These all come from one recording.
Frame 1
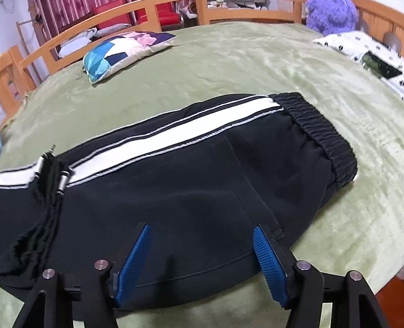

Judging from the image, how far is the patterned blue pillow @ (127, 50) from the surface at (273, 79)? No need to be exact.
approx. 491 millimeters

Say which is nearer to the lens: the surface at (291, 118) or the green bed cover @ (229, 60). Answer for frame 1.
the surface at (291, 118)

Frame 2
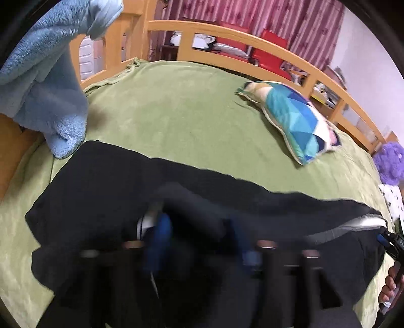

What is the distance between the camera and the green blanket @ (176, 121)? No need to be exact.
approx. 342 millimeters

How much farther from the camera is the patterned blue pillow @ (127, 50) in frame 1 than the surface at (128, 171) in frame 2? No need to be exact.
333 millimeters

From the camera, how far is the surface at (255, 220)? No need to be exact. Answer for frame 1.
approx. 168 millimeters

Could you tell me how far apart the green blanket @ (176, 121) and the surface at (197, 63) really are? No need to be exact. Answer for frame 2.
approx. 475 millimeters

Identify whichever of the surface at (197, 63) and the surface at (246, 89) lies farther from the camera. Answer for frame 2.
the surface at (197, 63)

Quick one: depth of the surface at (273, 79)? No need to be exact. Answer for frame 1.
approx. 403 millimeters

